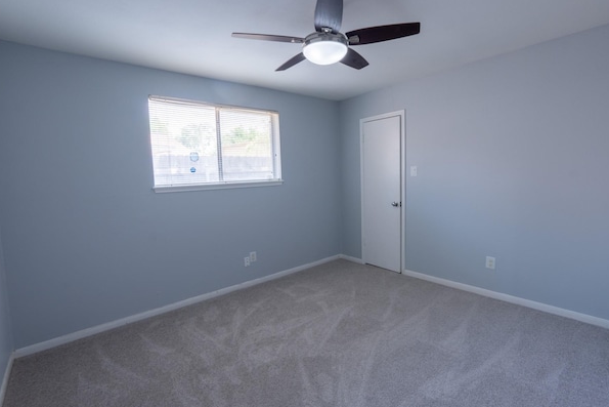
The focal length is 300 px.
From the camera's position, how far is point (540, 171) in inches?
105

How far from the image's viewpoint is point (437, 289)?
11.1 feet

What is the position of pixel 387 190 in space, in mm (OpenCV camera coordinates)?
(1123, -182, 3988)

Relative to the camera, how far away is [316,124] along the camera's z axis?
429 centimetres

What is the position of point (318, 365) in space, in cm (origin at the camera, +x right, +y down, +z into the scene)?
(11, 115, 215)

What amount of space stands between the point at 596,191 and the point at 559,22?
4.50 ft

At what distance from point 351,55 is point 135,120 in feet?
6.86

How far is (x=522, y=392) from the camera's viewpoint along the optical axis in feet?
5.93

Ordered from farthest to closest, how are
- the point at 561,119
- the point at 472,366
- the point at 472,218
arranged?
the point at 472,218
the point at 561,119
the point at 472,366

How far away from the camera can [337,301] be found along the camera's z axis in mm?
3157

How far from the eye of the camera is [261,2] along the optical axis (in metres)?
1.86

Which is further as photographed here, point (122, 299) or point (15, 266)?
point (122, 299)

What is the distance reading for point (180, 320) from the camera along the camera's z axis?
2913 mm

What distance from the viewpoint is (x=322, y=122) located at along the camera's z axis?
4.36m

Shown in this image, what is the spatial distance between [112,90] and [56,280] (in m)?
1.69

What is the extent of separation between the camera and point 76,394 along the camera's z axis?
1.99 meters

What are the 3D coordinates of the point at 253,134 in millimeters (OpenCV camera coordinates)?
(-633, -861, 3738)

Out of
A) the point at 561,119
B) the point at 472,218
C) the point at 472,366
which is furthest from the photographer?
the point at 472,218

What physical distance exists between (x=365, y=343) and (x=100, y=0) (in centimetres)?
294

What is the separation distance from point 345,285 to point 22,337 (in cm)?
296

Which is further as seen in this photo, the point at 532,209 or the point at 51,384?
the point at 532,209

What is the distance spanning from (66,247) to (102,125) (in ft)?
3.56

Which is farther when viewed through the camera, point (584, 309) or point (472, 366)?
point (584, 309)
